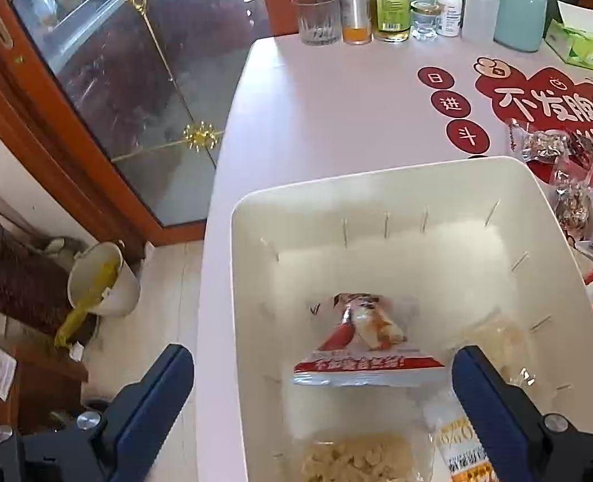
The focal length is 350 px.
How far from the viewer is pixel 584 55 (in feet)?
1.370

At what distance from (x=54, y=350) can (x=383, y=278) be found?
119.1 centimetres

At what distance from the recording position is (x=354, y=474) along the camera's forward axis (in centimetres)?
19.4

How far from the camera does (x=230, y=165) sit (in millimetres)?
407

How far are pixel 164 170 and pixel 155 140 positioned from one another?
0.385ft

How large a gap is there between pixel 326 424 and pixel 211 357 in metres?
0.115

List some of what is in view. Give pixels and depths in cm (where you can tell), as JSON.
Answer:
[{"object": "bucket", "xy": [105, 279], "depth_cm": 109.5}, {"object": "white bin", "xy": [259, 234], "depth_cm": 29.0}, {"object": "red-and-white snack packet", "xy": [366, 347]}]

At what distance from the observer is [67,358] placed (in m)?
0.997

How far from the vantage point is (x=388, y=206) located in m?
0.284

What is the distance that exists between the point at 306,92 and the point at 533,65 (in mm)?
421

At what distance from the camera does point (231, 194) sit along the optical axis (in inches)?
15.00

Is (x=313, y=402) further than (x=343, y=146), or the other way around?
(x=343, y=146)

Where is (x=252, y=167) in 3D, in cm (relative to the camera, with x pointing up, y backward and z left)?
(8.7, -39.9, 5.2)

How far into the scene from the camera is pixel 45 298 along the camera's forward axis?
3.043ft

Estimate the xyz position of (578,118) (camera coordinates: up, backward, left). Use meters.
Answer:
(0.194, -0.372, -0.425)

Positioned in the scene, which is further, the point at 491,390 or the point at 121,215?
the point at 121,215

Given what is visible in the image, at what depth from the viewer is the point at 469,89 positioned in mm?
426

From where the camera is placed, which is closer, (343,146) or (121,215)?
(343,146)
